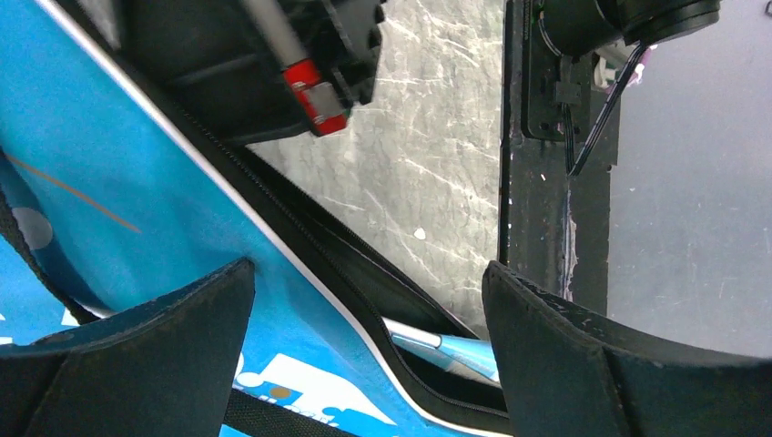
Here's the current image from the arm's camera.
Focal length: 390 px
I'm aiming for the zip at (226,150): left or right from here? Left
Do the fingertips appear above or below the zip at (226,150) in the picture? Below
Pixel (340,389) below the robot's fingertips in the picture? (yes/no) Yes
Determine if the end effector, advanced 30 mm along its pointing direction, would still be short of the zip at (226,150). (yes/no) No
